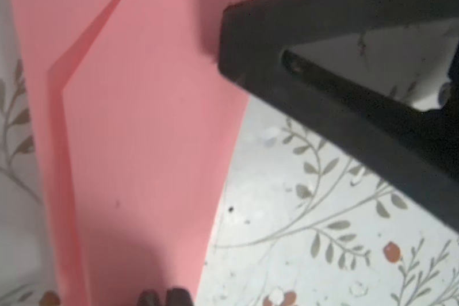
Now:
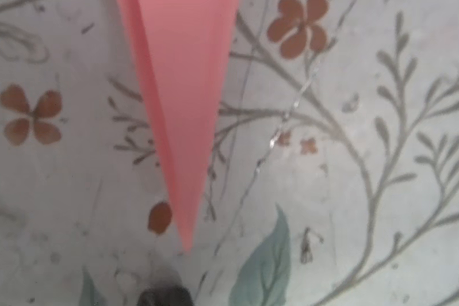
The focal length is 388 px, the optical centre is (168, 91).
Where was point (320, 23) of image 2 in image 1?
out of view
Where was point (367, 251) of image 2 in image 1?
out of view
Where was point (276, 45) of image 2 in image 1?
out of view
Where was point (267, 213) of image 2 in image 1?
out of view
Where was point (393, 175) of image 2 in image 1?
out of view
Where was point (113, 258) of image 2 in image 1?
out of view
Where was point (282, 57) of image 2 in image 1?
out of view
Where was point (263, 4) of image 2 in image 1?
out of view
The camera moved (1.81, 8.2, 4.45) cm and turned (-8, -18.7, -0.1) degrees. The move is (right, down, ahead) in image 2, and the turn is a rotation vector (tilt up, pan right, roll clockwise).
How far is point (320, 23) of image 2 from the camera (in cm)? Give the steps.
In image 1: out of view, so can't triangulate
Depth by eye ≈ 7.7 cm
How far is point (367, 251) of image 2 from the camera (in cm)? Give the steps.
In image 1: out of view, so can't triangulate
Depth by eye ≈ 9.2 cm
